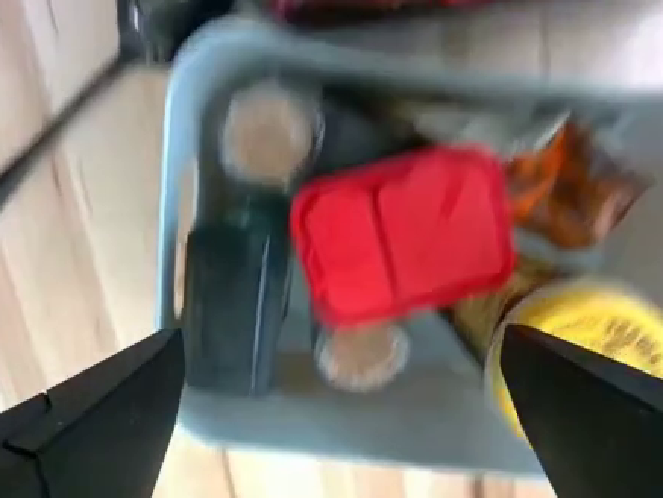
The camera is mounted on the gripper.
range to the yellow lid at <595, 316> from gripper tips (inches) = 3
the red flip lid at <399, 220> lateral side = right
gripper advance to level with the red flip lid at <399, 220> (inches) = 2
